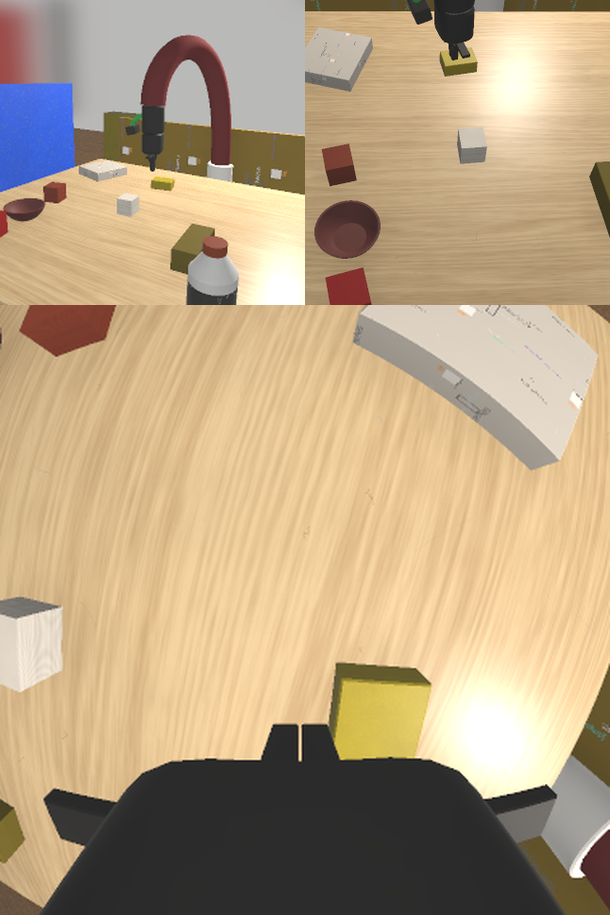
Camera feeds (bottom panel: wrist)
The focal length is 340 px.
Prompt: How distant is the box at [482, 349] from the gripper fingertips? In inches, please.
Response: It's 7.6 inches.

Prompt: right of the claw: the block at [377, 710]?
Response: yes

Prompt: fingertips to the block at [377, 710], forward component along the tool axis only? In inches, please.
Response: Roughly 1.4 inches.

